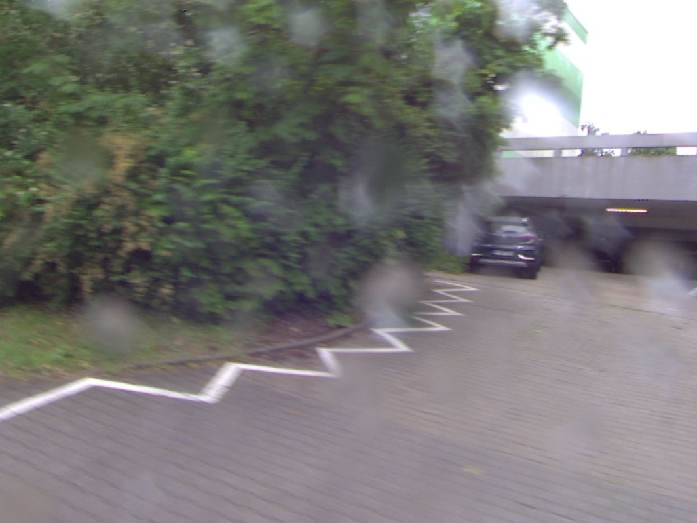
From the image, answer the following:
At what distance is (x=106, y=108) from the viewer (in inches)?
272

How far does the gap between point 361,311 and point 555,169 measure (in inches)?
558

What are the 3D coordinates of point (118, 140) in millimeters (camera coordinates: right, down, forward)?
(-2207, -1114, 6133)

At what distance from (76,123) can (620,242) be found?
38599mm

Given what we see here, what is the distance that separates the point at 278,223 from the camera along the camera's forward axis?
692cm

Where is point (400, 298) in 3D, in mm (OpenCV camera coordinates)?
(836, 571, 10414)

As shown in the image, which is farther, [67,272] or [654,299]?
[654,299]

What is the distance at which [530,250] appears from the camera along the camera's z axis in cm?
1694

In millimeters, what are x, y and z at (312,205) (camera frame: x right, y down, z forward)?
(-401, -598, 7163)

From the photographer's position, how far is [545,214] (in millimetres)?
28688

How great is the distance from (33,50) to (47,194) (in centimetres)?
242

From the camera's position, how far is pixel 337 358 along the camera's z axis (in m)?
6.76

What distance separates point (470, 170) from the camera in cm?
1195

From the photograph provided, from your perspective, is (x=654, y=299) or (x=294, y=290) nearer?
(x=294, y=290)

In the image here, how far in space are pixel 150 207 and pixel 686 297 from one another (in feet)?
47.1

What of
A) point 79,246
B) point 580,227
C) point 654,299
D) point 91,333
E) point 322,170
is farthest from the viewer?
point 580,227

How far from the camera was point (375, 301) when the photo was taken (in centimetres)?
952

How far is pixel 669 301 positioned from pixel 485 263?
4.41m

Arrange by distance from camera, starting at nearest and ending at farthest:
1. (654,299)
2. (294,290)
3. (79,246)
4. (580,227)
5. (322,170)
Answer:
(79,246) < (294,290) < (322,170) < (654,299) < (580,227)

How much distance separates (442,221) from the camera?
10.7 meters

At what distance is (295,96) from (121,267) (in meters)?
2.99

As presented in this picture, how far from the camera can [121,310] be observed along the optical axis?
698 centimetres

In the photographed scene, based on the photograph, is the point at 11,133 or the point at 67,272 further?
the point at 11,133
